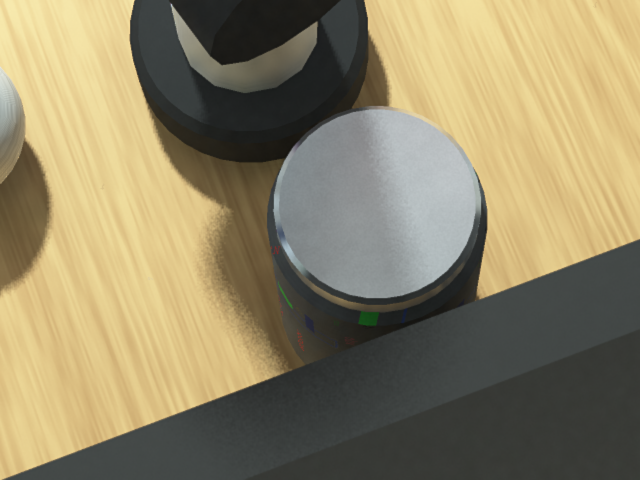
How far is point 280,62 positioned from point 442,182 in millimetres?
136

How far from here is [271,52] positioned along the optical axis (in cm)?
93.8

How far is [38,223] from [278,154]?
0.106 m

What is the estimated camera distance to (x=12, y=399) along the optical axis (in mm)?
983

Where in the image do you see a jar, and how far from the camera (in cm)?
[373, 229], 84.1 cm

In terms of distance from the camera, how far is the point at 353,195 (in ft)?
2.772

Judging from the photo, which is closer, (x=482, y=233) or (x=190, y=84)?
(x=482, y=233)

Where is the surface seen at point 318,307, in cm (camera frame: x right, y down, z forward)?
(-0.1, 2.4, 85.4)

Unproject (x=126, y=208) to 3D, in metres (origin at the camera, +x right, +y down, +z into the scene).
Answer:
(-0.082, -0.013, 1.003)

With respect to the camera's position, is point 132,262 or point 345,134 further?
point 132,262

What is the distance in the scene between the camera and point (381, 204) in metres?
0.844

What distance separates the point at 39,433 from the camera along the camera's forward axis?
3.210 ft

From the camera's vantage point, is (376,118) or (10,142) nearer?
(376,118)

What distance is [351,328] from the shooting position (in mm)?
862

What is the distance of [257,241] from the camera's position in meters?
0.998

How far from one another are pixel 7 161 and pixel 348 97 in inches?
5.69

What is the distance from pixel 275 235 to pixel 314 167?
31 mm

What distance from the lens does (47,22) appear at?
1.027m
